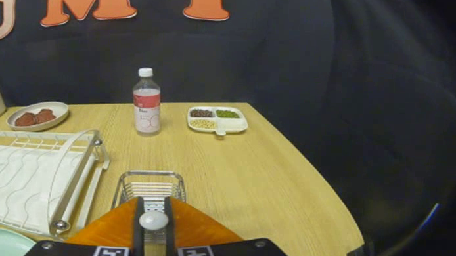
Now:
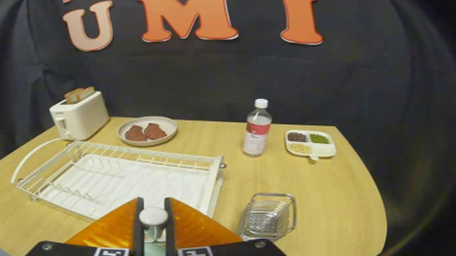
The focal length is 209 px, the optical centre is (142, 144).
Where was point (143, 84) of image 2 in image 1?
[39, 72]
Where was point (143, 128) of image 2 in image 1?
[35, 114]
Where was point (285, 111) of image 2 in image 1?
[188, 88]
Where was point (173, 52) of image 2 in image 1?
[71, 36]
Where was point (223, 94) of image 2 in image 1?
[119, 76]
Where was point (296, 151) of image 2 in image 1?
[199, 127]
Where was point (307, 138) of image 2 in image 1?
[213, 114]
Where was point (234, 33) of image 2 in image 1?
[132, 12]
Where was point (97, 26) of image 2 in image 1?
[2, 15]
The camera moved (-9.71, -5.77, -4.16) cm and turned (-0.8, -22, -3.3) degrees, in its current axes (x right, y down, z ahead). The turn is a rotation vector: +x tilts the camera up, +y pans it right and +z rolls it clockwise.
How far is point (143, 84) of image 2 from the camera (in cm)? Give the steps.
In image 1: (39, 72)
Lens distortion: too large to triangulate
Depth by eye ~ 81.5 cm
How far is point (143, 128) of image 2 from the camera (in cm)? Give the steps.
In image 1: (35, 114)
Lens distortion: too large to triangulate
Depth by eye ~ 77.0 cm
